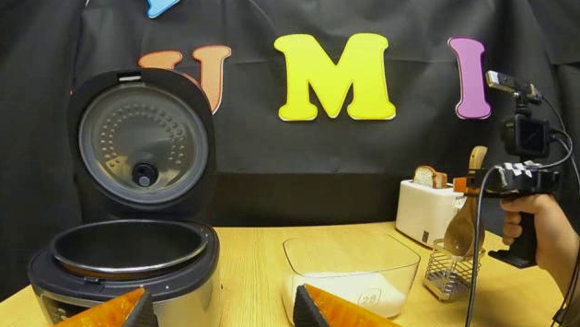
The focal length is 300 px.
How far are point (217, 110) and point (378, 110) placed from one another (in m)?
0.468

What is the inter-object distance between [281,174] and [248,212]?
16.5 centimetres

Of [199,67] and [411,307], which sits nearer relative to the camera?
[411,307]

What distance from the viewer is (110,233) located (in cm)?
34.0

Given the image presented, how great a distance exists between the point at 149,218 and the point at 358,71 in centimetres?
69.3

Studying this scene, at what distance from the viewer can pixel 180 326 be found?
22.0 centimetres

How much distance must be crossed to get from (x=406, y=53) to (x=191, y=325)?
0.884 m

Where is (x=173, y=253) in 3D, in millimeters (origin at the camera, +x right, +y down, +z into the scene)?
(-158, 144, 365)

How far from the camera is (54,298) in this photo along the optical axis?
177 millimetres

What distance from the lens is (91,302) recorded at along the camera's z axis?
183mm

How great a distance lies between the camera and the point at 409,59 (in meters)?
0.766

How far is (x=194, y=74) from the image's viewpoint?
832 mm

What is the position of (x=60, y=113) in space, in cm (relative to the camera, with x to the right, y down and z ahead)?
(-77.2, -20.7, 75.9)

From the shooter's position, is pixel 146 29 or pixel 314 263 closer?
pixel 314 263

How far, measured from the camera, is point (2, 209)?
0.567 meters

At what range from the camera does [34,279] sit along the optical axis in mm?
180

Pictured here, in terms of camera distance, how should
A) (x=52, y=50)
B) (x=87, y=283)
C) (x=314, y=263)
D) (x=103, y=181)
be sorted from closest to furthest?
(x=87, y=283), (x=103, y=181), (x=314, y=263), (x=52, y=50)

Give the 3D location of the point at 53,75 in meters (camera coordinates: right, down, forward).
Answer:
(-0.790, -0.367, 0.719)

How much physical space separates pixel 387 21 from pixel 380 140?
1.370ft

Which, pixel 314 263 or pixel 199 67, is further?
pixel 199 67

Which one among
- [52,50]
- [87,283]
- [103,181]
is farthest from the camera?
[52,50]

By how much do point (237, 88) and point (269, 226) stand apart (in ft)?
1.565

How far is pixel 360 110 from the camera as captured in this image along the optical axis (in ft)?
2.632
